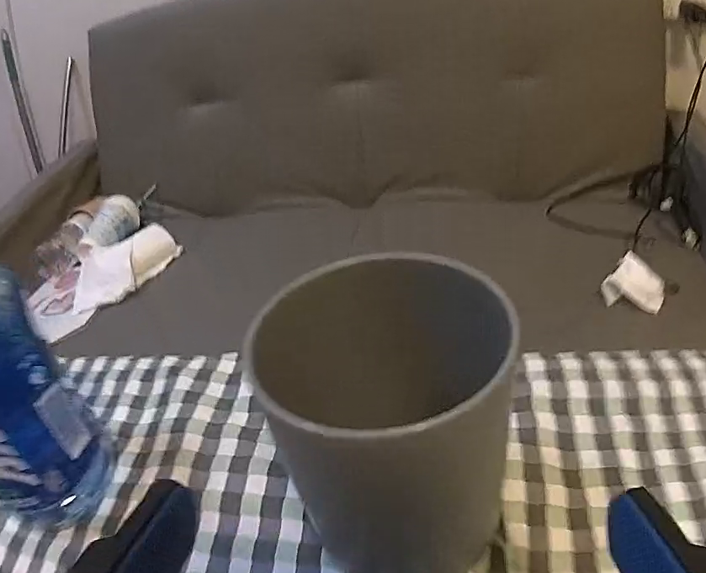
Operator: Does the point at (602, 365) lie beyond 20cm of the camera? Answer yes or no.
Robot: yes
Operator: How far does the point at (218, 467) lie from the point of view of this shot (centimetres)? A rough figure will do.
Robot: roughly 22cm
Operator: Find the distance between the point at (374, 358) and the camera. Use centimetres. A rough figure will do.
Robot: roughly 17cm
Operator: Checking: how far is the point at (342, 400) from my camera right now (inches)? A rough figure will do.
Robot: roughly 7in
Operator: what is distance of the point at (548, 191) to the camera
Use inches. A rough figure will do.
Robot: roughly 36in
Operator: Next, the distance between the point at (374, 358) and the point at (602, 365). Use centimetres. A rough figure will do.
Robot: roughly 14cm
